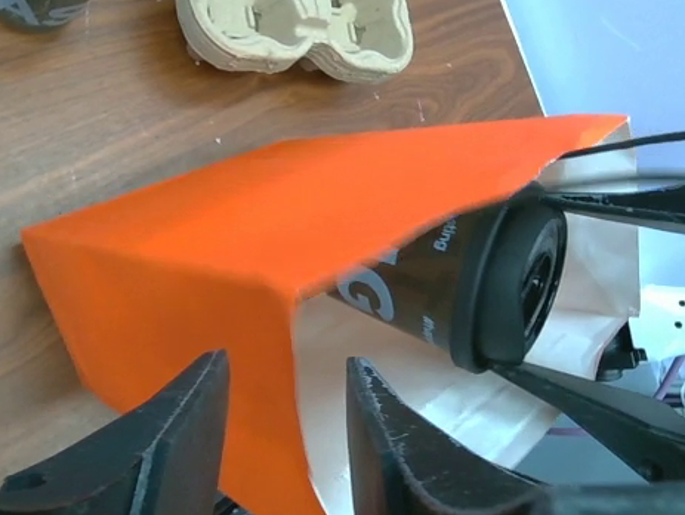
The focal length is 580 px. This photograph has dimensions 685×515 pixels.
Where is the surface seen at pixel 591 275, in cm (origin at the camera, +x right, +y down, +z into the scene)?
(13.7, 1.0, 32.3)

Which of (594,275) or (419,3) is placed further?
(419,3)

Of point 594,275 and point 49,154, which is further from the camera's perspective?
point 49,154

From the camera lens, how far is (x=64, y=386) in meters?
0.365

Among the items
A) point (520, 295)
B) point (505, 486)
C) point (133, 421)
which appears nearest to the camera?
point (505, 486)

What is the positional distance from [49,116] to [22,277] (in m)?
0.111

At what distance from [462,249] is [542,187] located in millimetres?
49

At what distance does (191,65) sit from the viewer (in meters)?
0.454

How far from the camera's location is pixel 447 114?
0.643 m

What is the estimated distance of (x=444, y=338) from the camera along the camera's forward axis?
9.44 inches

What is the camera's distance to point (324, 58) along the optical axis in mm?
473

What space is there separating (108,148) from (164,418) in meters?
0.353

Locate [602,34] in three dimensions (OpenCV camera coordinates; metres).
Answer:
(0.325, -0.278, 0.735)

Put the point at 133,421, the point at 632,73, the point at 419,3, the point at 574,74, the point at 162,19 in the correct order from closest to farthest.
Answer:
the point at 133,421
the point at 162,19
the point at 419,3
the point at 632,73
the point at 574,74

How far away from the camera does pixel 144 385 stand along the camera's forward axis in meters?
0.267

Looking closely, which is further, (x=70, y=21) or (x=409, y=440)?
(x=70, y=21)

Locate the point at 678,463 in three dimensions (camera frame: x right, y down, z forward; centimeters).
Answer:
(11.1, 6.9, 19.3)

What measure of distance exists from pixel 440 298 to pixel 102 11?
343mm

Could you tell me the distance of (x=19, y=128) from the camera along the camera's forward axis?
0.370 meters

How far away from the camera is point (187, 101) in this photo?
449 millimetres

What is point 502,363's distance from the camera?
0.248m

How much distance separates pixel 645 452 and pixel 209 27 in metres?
0.357

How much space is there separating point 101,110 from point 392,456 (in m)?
0.393
